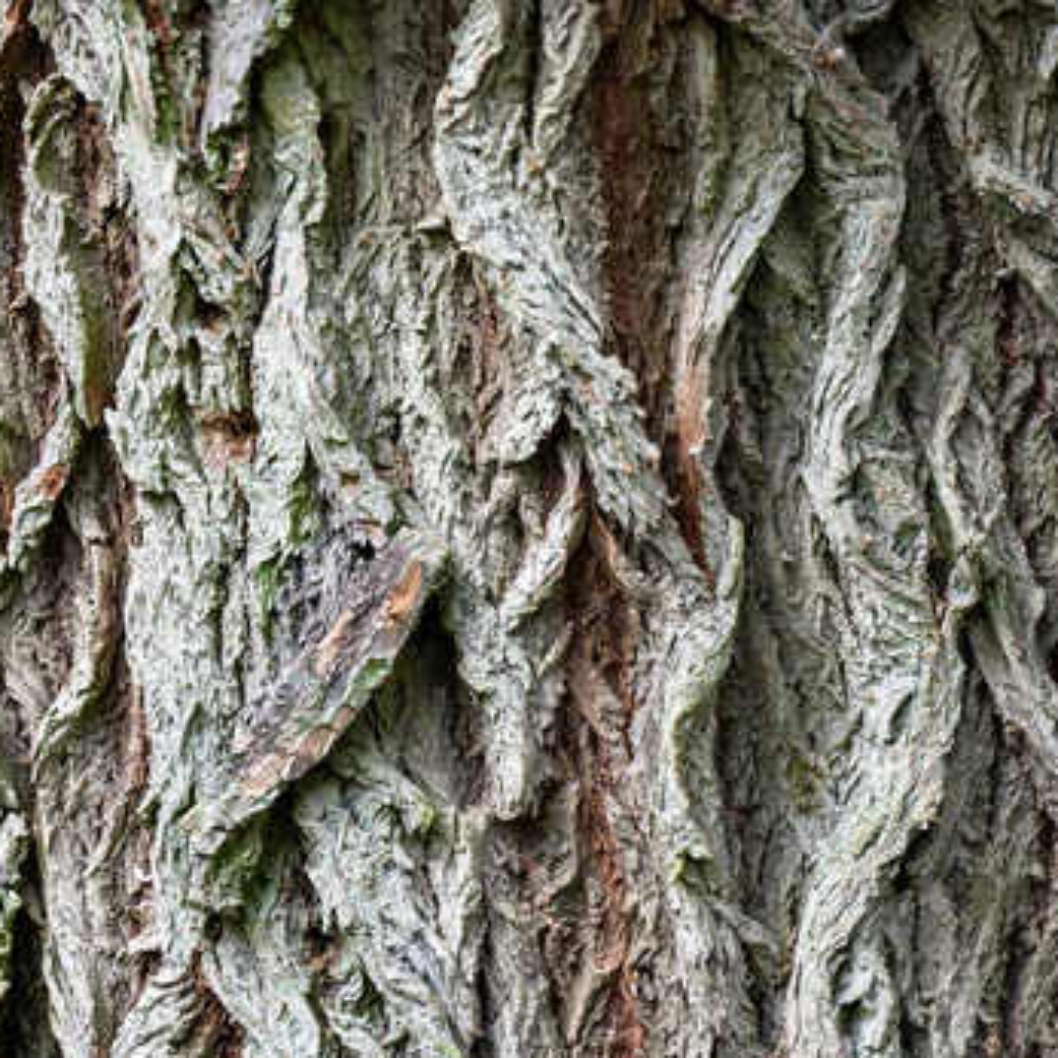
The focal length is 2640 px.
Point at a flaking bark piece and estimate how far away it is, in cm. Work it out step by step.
Location: (309, 708)
Endpoints: (190, 888), (425, 541)
Apparent size = √((425 − 190)² + (888 − 541)²) = 419 px
Actual size ≈ 12.0 cm
Depth = focal length × actual size / apparent size = 2640 × 12.0 / 419 = 75.6 cm
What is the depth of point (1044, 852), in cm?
78.3
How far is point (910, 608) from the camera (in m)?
0.765
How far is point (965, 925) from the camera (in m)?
0.776
